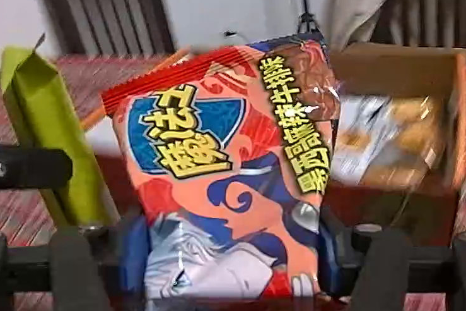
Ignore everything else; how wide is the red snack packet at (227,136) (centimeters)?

Approximately 5.5 cm.

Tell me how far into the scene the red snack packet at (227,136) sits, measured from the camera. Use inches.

It's roughly 5.5 in from the lens.

